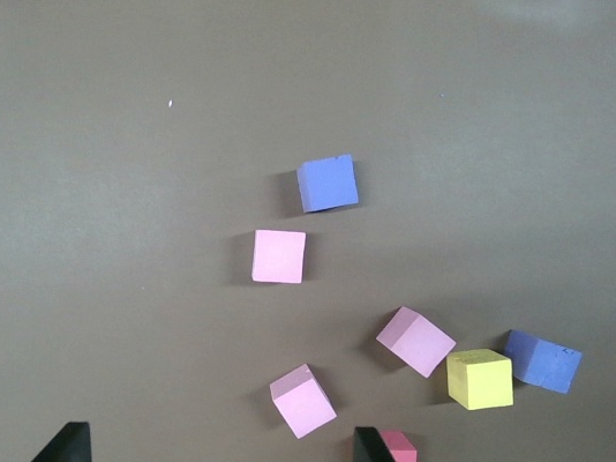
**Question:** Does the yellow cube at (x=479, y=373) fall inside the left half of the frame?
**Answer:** No.

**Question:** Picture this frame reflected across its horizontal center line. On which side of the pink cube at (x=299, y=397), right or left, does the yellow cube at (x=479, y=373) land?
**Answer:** Right.

